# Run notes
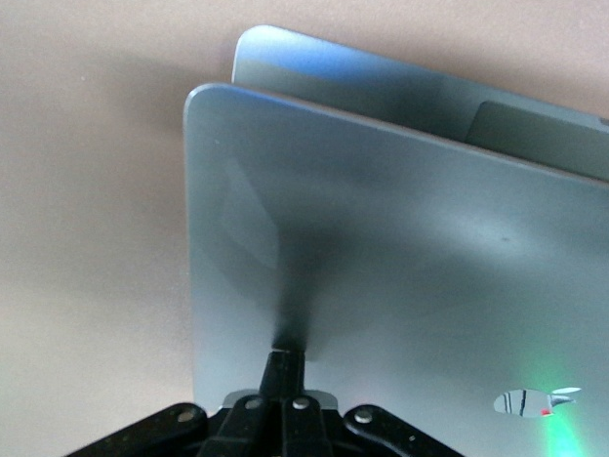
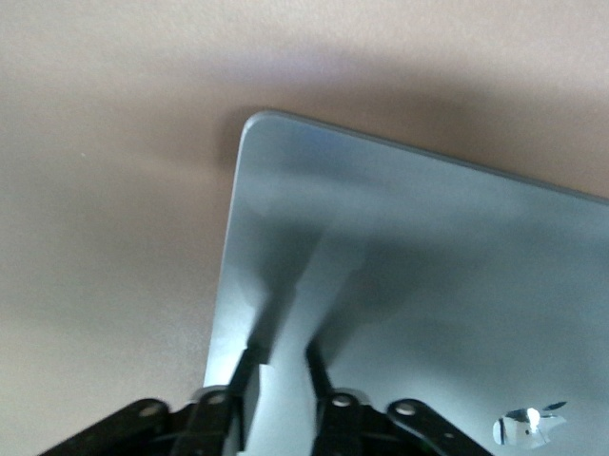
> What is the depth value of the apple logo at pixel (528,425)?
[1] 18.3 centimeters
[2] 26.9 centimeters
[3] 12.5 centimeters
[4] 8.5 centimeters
1
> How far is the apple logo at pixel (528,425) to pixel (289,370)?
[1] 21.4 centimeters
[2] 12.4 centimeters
2
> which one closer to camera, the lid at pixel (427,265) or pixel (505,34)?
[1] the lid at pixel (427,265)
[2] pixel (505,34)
2
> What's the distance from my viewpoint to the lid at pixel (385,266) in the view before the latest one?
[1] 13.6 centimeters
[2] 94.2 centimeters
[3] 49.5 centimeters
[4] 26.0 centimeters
1
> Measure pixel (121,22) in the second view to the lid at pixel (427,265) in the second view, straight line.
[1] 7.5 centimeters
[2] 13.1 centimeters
2
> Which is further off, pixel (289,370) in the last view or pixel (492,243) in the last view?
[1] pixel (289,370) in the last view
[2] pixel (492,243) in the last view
1
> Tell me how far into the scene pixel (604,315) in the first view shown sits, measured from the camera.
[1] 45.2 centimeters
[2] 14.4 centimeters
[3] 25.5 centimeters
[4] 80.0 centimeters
2
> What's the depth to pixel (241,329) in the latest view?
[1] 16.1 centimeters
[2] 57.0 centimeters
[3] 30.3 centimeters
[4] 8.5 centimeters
1
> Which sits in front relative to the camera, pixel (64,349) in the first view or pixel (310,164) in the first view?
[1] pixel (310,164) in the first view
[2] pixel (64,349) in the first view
1
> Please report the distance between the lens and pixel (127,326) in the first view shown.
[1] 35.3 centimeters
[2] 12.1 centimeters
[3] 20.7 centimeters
3
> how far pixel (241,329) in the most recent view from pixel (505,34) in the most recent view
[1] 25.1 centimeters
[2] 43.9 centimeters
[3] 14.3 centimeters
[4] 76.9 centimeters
3
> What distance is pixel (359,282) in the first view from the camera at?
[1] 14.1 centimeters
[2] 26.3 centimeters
1
